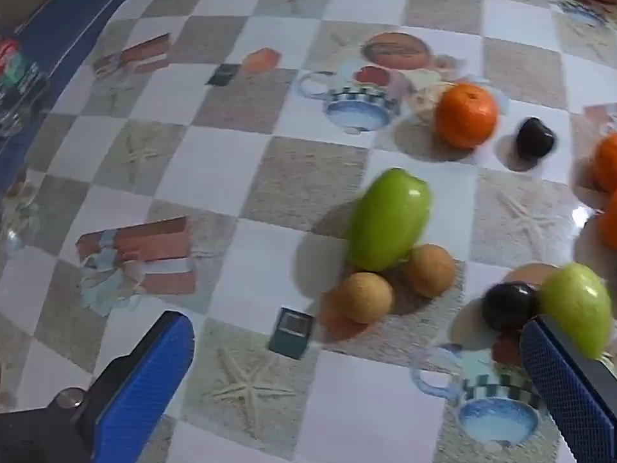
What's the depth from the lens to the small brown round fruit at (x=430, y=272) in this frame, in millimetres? 182
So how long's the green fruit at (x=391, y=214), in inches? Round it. 2
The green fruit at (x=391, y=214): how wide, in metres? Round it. 0.03
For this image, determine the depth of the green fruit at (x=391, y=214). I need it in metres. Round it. 0.19
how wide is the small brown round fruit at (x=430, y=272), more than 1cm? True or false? true
